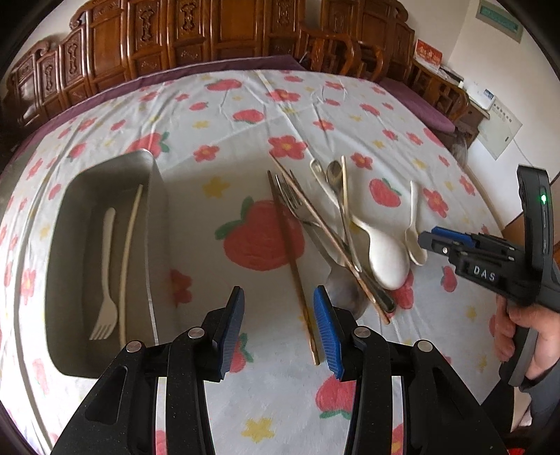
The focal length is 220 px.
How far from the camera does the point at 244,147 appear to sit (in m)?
0.265

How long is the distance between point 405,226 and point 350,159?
120 mm

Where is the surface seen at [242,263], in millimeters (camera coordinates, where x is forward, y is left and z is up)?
(190, 33, -23)

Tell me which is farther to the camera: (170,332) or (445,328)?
(445,328)

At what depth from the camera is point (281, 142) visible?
0.278 meters

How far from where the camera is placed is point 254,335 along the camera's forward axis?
16.1 cm

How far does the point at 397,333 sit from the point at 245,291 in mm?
151

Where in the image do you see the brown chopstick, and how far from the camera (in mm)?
(292, 259), 197 mm

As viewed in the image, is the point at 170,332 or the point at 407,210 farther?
the point at 407,210

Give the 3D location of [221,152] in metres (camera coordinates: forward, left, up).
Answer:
(0.257, 0.076, 0.112)

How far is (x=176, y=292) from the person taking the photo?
0.169 metres

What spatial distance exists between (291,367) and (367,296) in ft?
0.303

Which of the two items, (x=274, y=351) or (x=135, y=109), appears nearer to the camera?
(x=274, y=351)

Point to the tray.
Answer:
[70,266]

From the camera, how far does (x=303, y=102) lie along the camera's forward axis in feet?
1.162

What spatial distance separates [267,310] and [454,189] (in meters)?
0.390

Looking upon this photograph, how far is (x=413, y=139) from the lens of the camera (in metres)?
0.356

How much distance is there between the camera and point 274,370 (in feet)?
0.487

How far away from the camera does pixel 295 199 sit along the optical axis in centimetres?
23.1
